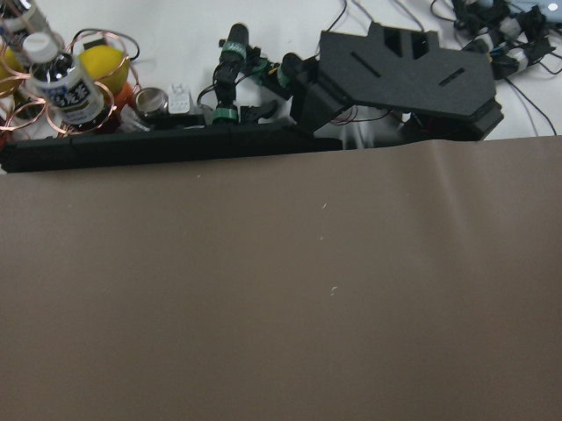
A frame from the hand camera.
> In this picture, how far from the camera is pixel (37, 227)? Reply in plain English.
Approximately 48.8 centimetres.
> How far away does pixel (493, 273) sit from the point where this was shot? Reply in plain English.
48.2 centimetres.
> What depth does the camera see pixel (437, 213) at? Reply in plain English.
Its depth is about 50.6 centimetres.
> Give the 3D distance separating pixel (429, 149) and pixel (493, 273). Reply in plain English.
~17.3 centimetres
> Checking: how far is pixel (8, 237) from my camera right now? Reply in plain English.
Depth: 48.2 centimetres.
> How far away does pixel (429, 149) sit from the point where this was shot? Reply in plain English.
The depth is 53.5 centimetres.
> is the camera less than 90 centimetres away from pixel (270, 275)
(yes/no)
yes
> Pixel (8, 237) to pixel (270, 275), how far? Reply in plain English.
Roughly 31.4 centimetres.
